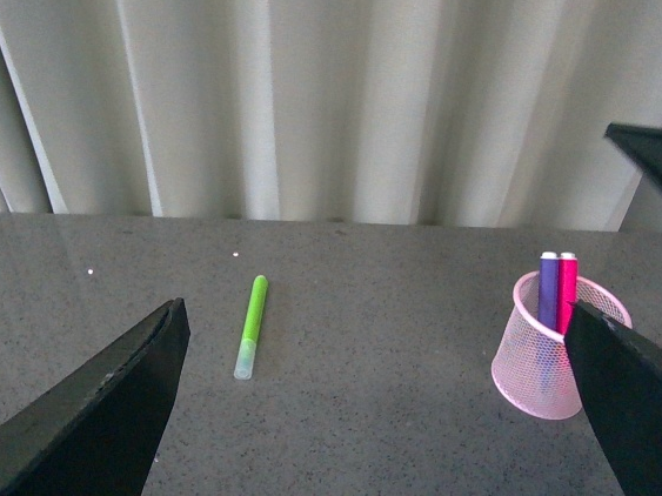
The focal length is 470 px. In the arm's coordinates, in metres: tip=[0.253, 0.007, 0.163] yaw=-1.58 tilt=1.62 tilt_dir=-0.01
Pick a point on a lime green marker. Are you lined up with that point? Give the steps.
Lime green marker: at (245, 360)
Spot straight below the gripper: below the picture
Gap right in the picture ~ -0.078 m
Gap up in the picture ~ 0.243 m
Picture right, in the arm's axes = (cos(yaw), sin(yaw)) = (cos(-1.58), sin(-1.58)) = (-0.009, -1.000)
Picture up, in the arm's axes = (-sin(yaw), cos(yaw)) = (1.000, -0.009)
Move = gap right * picture right + gap up * picture up = -0.078 * (-0.009, -1.000) + 0.243 * (1.000, -0.009) = (0.244, 0.076) m
New position = tip + move = (0.253, 0.007) + (0.244, 0.076) = (0.497, 0.083) m
Length of the move = sqrt(0.244**2 + 0.076**2) = 0.256 m
Lined up (within 0.02 m)? 0.256 >= 0.02, so no
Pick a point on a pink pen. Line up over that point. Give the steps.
Pink pen: at (569, 266)
Spot straight below the gripper: below the picture
Gap right in the picture ~ 0.185 m
Gap up in the picture ~ 0.229 m
Picture right, in the arm's axes = (cos(yaw), sin(yaw)) = (cos(-1.58), sin(-1.58)) = (-0.009, -1.000)
Picture up, in the arm's axes = (-sin(yaw), cos(yaw)) = (1.000, -0.009)
Move = gap right * picture right + gap up * picture up = 0.185 * (-0.009, -1.000) + 0.229 * (1.000, -0.009) = (0.227, -0.187) m
New position = tip + move = (0.253, 0.007) + (0.227, -0.187) = (0.480, -0.180) m
Length of the move = sqrt(0.227**2 + (-0.187)**2) = 0.294 m
Lined up before moving (within 0.02 m)? 0.294 >= 0.02, so no
